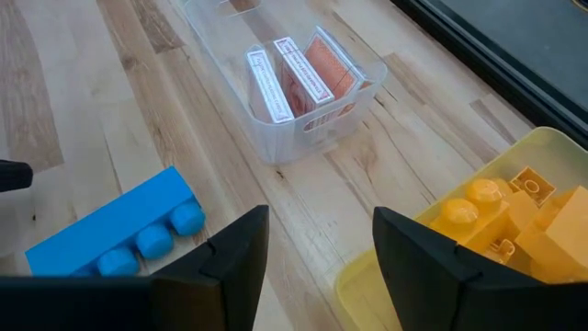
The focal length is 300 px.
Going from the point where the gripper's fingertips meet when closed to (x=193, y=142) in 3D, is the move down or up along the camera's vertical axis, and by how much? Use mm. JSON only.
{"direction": "up", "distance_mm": 47}

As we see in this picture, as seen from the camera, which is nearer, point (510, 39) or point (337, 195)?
point (337, 195)

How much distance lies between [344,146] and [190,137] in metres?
0.17

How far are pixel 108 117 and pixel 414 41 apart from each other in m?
0.41

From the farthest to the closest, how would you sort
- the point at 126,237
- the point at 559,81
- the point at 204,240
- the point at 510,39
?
the point at 510,39
the point at 559,81
the point at 204,240
the point at 126,237

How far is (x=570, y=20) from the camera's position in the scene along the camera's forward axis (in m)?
1.92

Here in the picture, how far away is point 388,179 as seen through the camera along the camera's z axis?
0.32 meters

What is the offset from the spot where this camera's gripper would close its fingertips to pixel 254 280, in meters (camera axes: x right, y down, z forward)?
(-0.022, 0.014, -0.024)

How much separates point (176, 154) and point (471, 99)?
1.186ft

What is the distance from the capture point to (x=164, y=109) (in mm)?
347

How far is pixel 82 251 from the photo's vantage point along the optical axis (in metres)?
0.23

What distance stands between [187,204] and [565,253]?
0.976 feet

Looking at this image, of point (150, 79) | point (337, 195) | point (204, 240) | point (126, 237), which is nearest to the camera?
point (126, 237)

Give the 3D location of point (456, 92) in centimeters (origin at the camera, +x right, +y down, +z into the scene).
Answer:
(20.7, -9.7, 38.1)

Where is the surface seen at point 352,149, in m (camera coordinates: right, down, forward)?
(0.064, -0.021, 0.331)

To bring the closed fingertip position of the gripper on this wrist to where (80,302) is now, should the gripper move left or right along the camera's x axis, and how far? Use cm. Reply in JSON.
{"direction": "left", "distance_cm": 3.6}

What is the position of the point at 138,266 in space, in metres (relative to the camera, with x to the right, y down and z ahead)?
(-0.130, 0.081, 0.248)

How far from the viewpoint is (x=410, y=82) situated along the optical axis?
0.39 meters

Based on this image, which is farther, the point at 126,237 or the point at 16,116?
the point at 16,116

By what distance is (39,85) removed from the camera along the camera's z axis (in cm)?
35.6

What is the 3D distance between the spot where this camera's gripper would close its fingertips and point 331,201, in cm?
19.3

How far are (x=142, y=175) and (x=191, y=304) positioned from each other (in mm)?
294

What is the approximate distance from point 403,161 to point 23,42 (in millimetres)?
505

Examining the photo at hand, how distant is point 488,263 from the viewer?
0.07 m

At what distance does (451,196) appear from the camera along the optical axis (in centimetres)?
25.3

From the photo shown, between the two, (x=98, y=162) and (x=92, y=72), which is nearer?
(x=98, y=162)

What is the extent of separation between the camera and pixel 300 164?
0.32 meters
